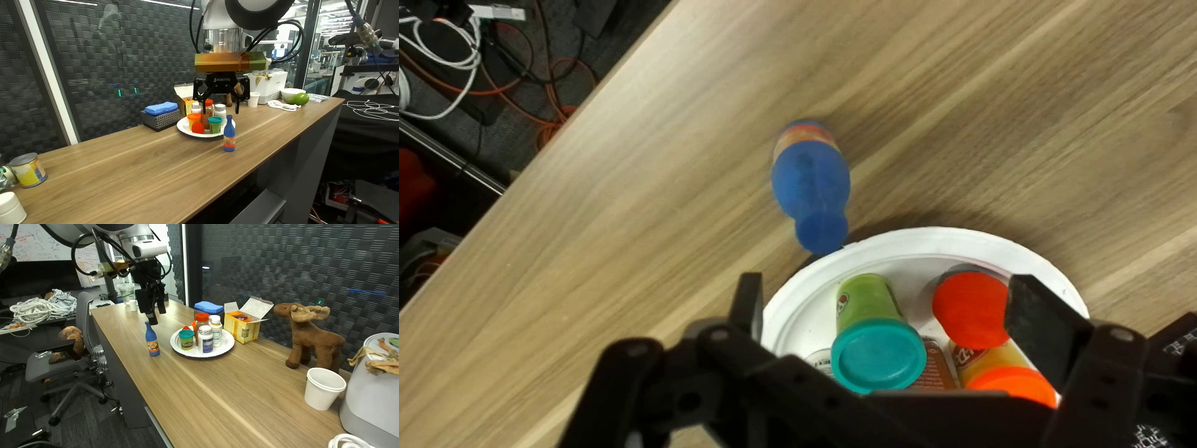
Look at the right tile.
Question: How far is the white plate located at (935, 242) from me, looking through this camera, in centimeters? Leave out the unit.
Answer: 25.0

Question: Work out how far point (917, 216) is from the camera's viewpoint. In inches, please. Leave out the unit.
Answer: 10.5

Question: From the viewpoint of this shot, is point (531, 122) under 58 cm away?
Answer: Nope.

